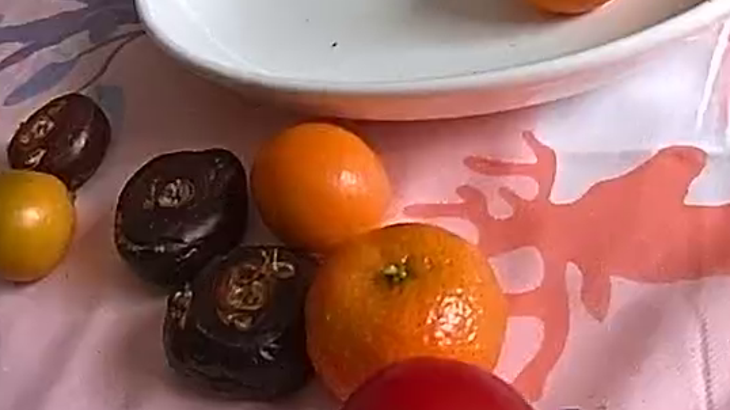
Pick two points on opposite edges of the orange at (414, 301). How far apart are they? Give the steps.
Real size ≈ 4.3 cm
Edges: (305, 322), (498, 286)
Size in the image = √((498 − 305)² + (322 − 286)²) = 196 px
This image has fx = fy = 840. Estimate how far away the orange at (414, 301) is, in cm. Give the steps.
Depth = focal length × real size ÷ size in the image = 840 × 4.3 ÷ 196 = 18.4 cm
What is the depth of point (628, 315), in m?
0.20
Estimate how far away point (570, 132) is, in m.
0.24
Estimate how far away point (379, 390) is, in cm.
11.3
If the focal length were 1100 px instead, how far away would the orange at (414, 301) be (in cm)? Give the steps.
Depth = focal length × real size ÷ size in the image = 1100 × 4.3 ÷ 196 = 24.1 cm
